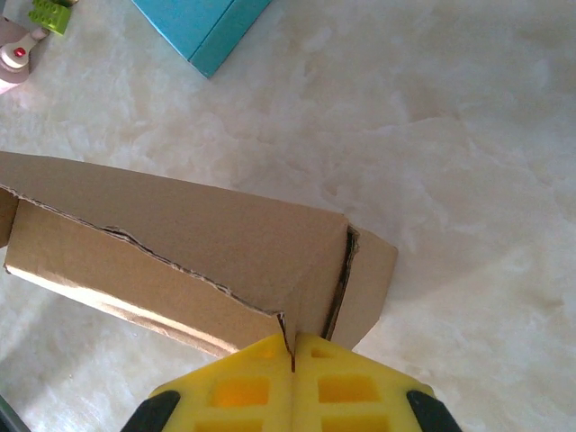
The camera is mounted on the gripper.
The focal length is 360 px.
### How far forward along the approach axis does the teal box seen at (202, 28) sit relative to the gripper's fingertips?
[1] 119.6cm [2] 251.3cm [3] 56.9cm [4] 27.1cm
4

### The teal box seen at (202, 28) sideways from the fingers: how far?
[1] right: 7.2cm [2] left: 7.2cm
2

